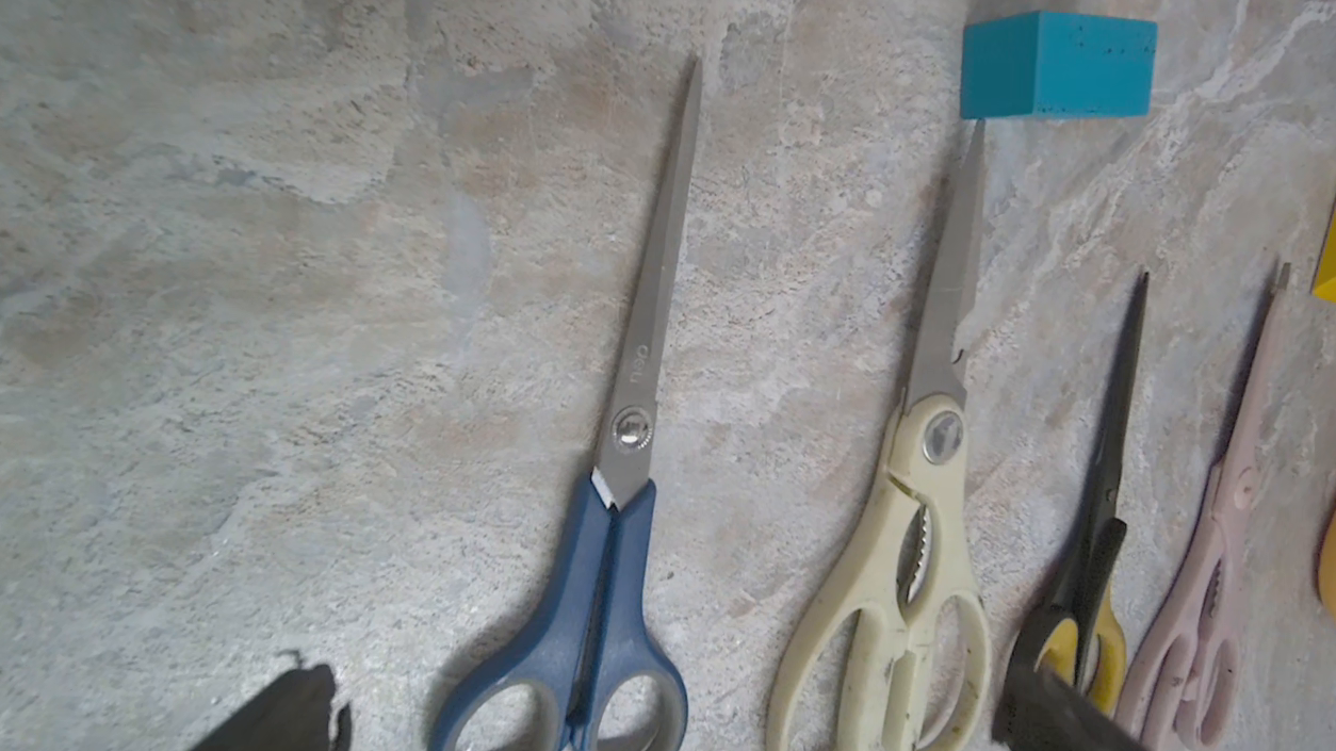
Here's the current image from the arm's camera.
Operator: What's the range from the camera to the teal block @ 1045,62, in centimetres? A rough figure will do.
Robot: 18
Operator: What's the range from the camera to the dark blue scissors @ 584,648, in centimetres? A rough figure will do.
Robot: 17
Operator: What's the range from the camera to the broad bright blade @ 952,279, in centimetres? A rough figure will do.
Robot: 21
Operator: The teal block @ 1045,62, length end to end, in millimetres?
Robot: 54
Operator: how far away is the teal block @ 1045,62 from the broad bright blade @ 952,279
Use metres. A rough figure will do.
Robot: 0.06
